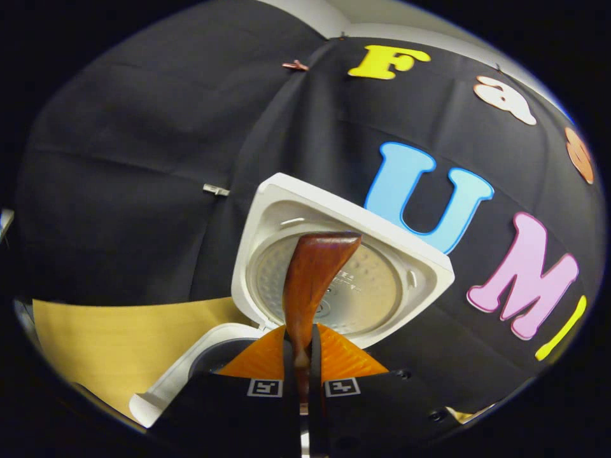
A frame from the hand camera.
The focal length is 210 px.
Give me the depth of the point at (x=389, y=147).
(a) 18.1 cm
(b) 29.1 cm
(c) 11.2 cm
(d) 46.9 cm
d
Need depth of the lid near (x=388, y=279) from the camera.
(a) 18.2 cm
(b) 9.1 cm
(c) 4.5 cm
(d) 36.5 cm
a
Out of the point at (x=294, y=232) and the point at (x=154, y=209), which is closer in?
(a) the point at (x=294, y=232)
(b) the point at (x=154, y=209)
a
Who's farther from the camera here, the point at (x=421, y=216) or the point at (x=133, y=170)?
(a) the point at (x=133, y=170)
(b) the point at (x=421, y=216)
a
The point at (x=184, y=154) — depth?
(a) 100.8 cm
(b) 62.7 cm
b
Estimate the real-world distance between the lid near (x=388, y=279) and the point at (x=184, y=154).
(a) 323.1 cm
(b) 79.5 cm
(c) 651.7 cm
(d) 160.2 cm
b
